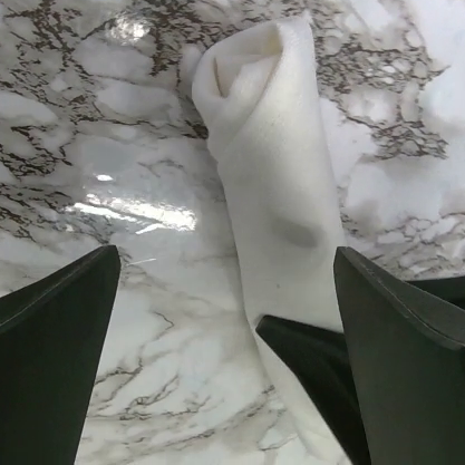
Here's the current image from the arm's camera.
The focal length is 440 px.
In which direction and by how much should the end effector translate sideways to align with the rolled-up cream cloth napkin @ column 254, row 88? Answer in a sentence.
Laterally, the rolled-up cream cloth napkin @ column 254, row 88 lies away from the gripper tips by 1.0 cm to the right.
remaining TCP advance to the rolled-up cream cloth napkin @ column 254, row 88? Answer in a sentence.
The axial distance from the jaws to the rolled-up cream cloth napkin @ column 254, row 88 is 4.9 cm.
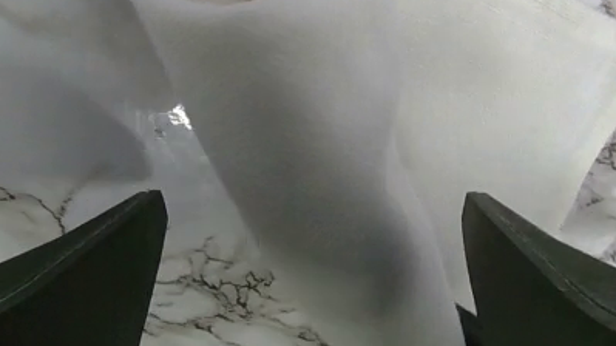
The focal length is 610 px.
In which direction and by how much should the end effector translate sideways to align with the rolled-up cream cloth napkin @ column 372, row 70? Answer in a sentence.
Laterally, the rolled-up cream cloth napkin @ column 372, row 70 lies away from the gripper tips by 1.5 cm to the right.
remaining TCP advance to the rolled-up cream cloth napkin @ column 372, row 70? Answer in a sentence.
The axial distance from the jaws to the rolled-up cream cloth napkin @ column 372, row 70 is 2.1 cm.
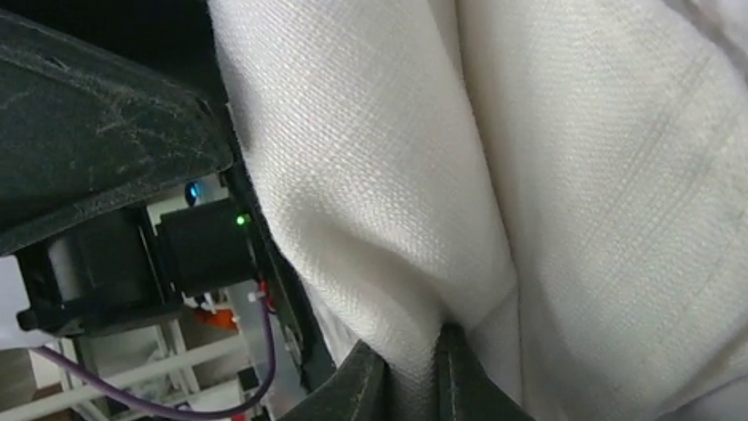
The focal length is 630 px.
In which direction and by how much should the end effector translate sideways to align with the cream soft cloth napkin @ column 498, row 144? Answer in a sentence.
Laterally, the cream soft cloth napkin @ column 498, row 144 lies away from the gripper tips by 1.7 cm to the right.
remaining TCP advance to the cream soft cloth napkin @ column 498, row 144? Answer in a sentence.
The axial distance from the jaws to the cream soft cloth napkin @ column 498, row 144 is 2.1 cm.
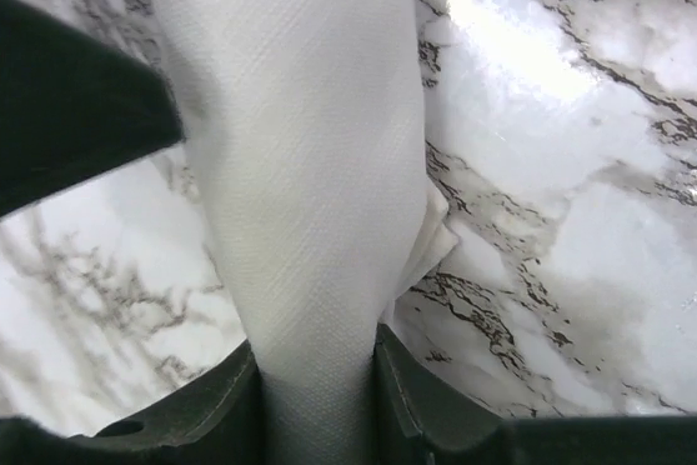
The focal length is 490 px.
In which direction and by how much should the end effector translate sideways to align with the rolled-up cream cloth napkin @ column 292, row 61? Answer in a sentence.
Laterally, the rolled-up cream cloth napkin @ column 292, row 61 lies away from the gripper tips by 0.4 cm to the left.
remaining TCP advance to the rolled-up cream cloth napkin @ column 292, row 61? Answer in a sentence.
The axial distance from the jaws to the rolled-up cream cloth napkin @ column 292, row 61 is 1.3 cm.
